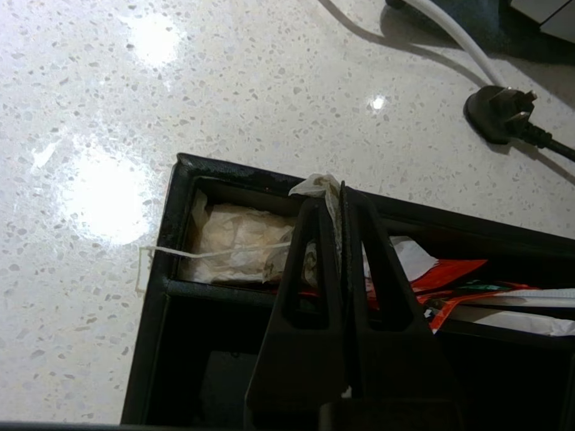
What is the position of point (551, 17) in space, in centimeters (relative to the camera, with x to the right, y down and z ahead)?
(16.8, -12.6, 24.8)

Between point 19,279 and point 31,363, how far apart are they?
0.125 ft

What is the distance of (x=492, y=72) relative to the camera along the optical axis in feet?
0.862

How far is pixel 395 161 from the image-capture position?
249 millimetres

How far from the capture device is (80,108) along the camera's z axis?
212 millimetres

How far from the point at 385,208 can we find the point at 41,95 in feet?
0.602

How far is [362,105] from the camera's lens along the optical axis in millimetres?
252

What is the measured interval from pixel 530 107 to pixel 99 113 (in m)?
0.254

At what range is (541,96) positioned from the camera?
0.286 meters

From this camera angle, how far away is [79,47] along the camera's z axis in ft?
0.718

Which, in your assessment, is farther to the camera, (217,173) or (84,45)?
(84,45)

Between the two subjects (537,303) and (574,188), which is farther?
(574,188)

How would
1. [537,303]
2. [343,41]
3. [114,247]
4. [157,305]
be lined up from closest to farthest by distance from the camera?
[157,305] < [537,303] < [114,247] < [343,41]

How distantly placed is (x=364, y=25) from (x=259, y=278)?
207 millimetres

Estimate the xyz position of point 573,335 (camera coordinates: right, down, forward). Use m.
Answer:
(0.108, 0.045, 0.146)

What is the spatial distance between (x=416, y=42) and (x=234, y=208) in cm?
20.6

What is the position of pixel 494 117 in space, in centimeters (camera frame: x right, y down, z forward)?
(13.3, -6.3, 25.3)

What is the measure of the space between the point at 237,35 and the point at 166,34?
0.132 ft

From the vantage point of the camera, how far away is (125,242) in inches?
7.93

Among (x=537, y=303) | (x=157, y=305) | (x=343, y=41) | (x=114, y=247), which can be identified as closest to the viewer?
(x=157, y=305)

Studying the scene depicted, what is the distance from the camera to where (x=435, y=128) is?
0.260 meters

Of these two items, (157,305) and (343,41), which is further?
(343,41)

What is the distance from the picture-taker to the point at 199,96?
0.229 meters
